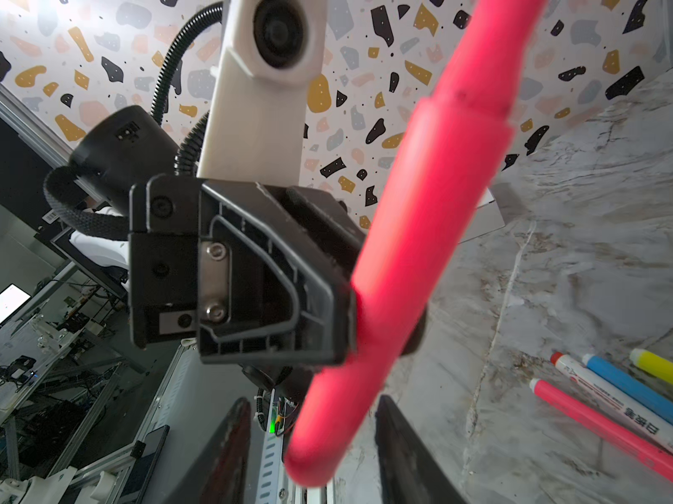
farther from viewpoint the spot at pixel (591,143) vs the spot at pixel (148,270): the spot at pixel (591,143)
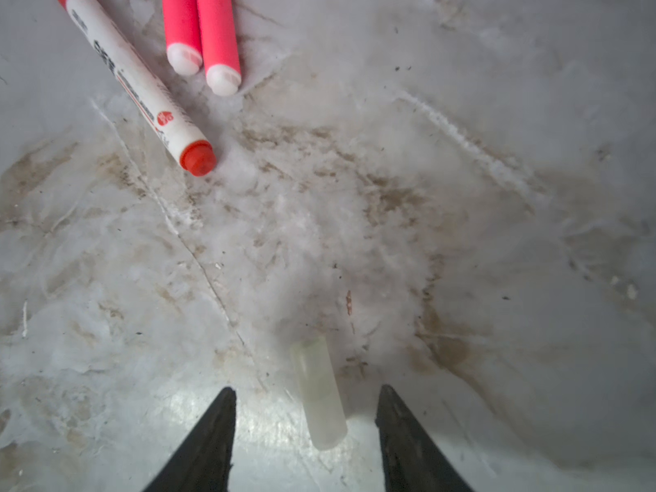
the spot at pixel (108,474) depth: 130 mm
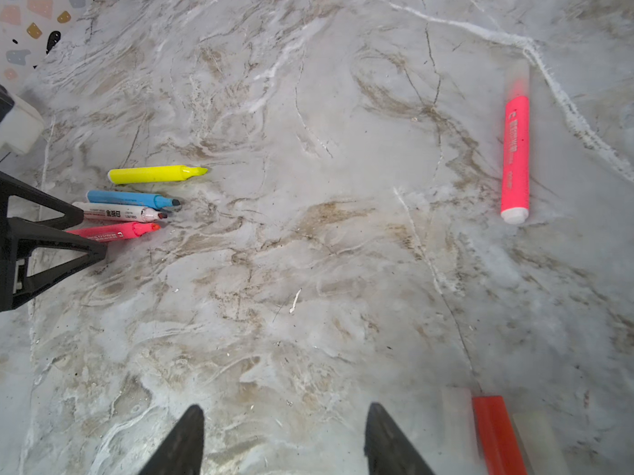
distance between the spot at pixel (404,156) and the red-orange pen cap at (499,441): 194 mm
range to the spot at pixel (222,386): 219 mm
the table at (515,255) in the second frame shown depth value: 110 mm
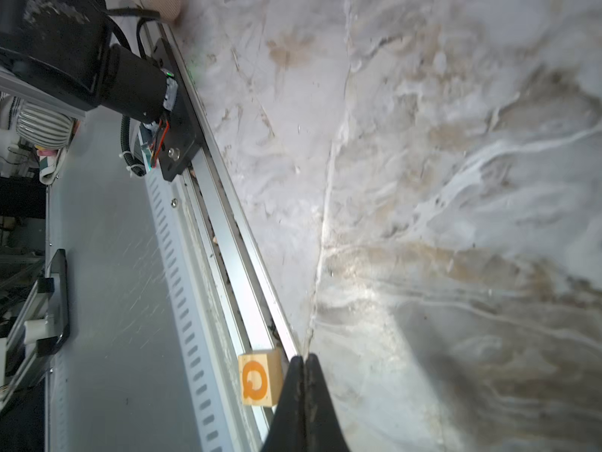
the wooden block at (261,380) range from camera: 170 mm
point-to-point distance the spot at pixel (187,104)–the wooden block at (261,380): 269 mm
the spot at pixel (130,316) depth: 313 mm
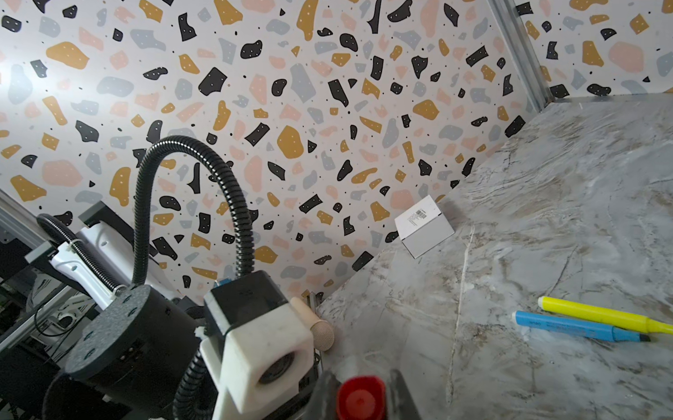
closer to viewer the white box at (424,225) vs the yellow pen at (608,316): the yellow pen
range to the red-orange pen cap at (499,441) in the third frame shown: 170 mm
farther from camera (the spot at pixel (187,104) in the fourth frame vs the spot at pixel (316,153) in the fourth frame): the spot at pixel (187,104) in the fourth frame
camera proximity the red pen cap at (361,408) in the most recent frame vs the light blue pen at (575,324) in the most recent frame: the red pen cap
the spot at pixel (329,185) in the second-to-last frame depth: 174 mm
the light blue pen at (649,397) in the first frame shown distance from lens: 245 mm
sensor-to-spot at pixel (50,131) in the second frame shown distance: 140 mm
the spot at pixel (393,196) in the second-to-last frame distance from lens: 148 mm
